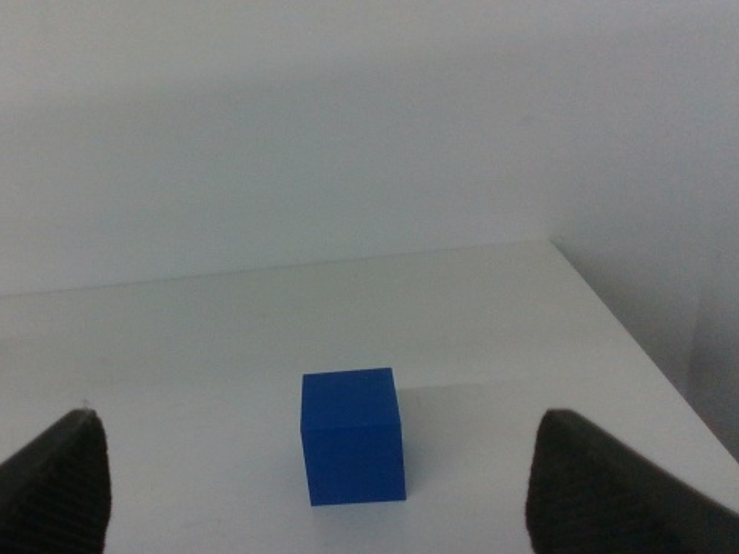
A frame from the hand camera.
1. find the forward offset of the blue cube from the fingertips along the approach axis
I'd say 19.6 cm.
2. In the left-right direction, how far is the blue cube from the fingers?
2.7 cm right, more or less.
